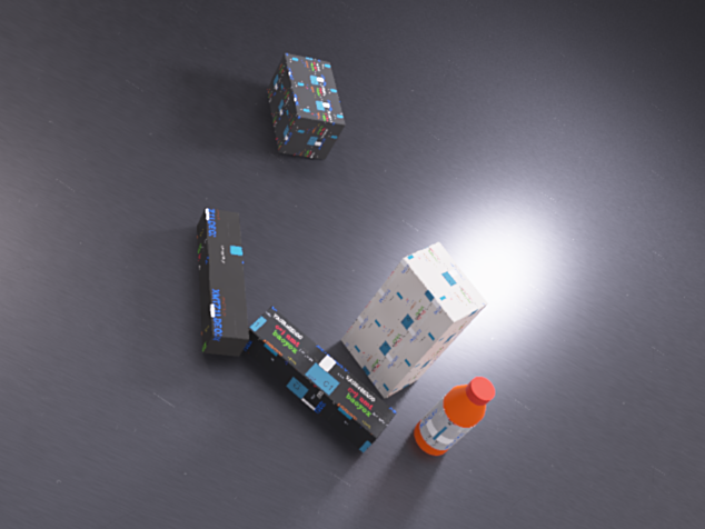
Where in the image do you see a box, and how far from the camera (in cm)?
[305,107], 125.1 cm

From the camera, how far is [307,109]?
125.1 centimetres

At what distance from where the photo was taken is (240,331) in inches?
40.68

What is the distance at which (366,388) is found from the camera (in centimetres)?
105.9

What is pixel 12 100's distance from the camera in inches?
45.09

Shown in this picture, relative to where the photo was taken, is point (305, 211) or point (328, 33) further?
point (328, 33)

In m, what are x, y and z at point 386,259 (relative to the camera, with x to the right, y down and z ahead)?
(0.046, -0.007, 1.251)

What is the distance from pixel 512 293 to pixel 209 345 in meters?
0.484

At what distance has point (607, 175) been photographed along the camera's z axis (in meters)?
1.598

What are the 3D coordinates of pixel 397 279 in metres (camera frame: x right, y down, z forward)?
(0.050, 0.017, 1.028)

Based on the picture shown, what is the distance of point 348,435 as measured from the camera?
1.048 meters

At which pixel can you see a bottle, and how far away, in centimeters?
(454, 416), 103.0 centimeters

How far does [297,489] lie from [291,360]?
0.469ft

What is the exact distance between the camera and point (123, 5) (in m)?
1.336

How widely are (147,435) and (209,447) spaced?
6.7cm

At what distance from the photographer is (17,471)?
0.879 meters

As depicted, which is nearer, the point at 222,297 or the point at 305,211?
the point at 222,297

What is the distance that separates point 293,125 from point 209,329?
35.0cm

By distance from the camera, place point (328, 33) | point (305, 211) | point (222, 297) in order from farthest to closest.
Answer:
point (328, 33) > point (305, 211) > point (222, 297)
